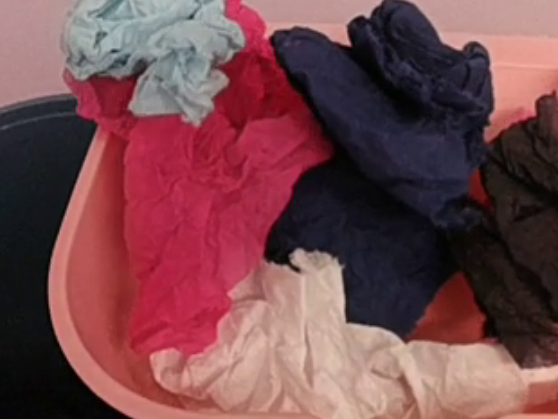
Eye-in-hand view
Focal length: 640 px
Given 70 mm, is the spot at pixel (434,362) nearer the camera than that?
No

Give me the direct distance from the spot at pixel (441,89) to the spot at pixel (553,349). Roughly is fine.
Approximately 55 mm

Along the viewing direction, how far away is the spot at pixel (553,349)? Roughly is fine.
Approximately 104 mm

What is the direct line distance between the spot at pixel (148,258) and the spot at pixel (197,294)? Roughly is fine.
Approximately 14 mm

